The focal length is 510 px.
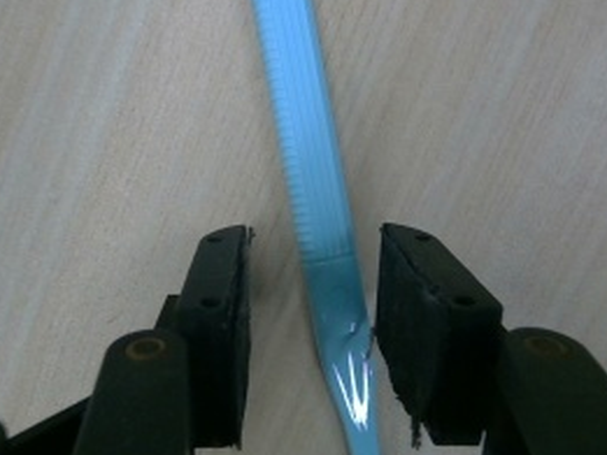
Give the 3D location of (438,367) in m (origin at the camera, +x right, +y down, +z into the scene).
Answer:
(0.018, 0.019, 0.070)

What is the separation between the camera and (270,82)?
0.11 metres

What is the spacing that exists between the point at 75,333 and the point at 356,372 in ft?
0.22

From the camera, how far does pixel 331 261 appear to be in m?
0.12

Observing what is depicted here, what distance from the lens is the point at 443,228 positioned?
0.12 metres

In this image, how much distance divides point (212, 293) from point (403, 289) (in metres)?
0.03

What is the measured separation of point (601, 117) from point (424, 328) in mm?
77

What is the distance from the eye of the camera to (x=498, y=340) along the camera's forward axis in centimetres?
7.0

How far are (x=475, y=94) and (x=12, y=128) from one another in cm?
10.6

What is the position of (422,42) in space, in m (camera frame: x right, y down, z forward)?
(0.026, -0.041, 0.114)

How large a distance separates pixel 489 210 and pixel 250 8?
0.07m

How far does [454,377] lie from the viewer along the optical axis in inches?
2.78

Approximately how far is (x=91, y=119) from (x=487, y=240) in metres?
0.10

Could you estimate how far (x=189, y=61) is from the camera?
4.42 inches

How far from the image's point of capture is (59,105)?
0.11 meters

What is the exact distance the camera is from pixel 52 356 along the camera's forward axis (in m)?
0.12

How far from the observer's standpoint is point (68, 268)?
0.383ft

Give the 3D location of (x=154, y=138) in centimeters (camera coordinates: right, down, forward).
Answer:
(-3.4, -2.0, 11.4)
